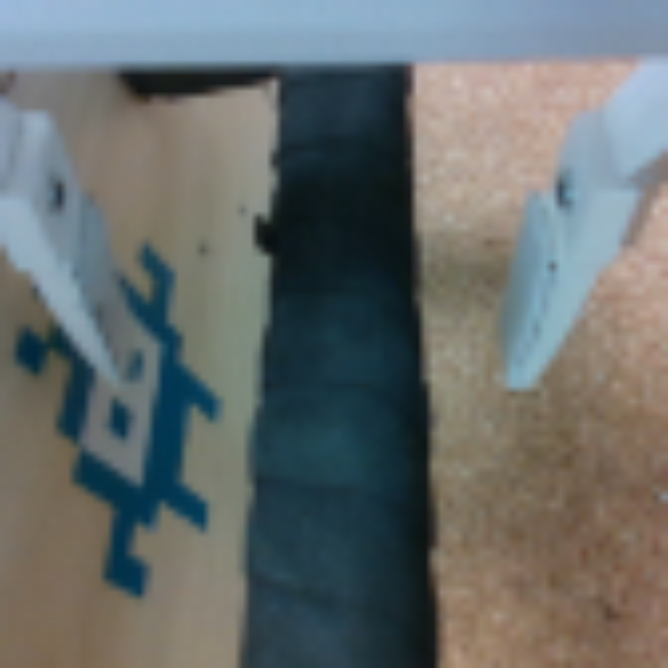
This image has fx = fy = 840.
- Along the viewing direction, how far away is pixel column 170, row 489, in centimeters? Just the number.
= 21.6
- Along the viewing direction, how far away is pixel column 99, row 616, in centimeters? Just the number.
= 18.3
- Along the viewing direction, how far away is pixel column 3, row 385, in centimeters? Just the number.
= 16.6
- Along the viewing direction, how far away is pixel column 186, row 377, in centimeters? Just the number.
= 23.3
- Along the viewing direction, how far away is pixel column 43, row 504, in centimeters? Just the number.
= 17.2
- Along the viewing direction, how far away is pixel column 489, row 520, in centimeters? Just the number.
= 27.7
